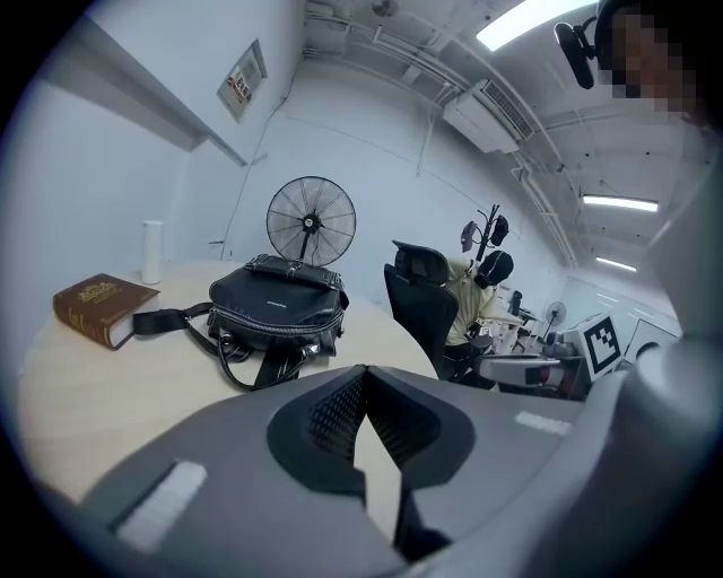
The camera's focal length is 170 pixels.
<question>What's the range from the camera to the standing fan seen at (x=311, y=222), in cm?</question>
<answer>That's 135.1 centimeters.</answer>
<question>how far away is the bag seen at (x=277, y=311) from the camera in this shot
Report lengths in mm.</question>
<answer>The depth is 272 millimeters.</answer>
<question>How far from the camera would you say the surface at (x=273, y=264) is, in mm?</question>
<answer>383 millimeters, roughly.</answer>
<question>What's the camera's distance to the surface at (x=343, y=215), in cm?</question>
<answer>Around 137.9 centimeters.</answer>
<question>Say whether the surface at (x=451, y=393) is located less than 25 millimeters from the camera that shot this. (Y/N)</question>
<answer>N.</answer>
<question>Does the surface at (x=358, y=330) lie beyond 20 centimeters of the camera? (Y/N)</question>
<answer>Y.</answer>
